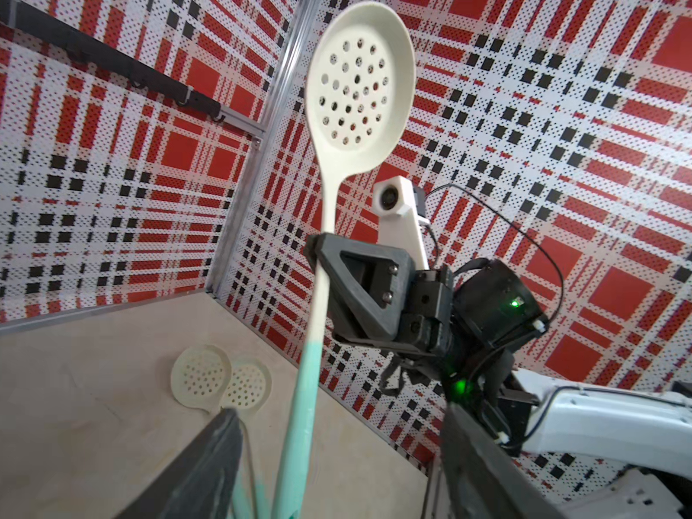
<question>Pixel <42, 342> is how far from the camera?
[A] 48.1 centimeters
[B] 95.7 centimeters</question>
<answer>A</answer>
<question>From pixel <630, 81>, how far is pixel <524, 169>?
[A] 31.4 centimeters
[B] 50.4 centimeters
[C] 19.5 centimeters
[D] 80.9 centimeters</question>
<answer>C</answer>
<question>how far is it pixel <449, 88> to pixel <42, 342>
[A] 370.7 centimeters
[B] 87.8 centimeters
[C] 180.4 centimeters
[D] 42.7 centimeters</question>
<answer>B</answer>
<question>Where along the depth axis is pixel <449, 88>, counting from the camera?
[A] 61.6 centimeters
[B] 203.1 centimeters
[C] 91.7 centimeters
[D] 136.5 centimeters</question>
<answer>A</answer>
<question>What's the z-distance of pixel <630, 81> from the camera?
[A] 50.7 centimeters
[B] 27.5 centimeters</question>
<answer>A</answer>
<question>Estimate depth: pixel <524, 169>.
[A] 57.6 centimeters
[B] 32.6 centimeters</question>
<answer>A</answer>
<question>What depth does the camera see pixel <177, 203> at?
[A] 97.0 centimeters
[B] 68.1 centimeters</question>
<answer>B</answer>
